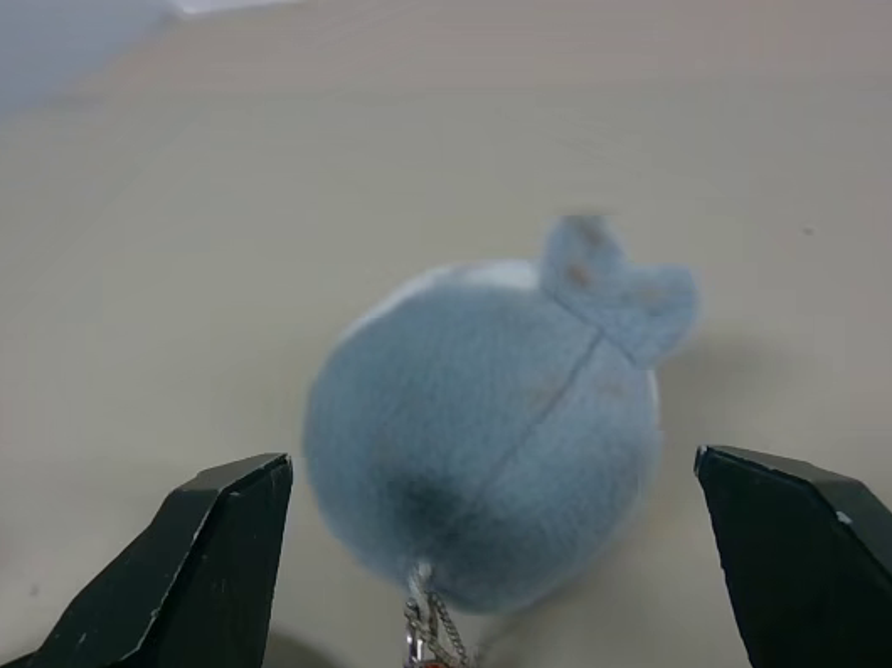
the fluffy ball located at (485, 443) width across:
2.7 in
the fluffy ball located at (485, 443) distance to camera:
4.9 in
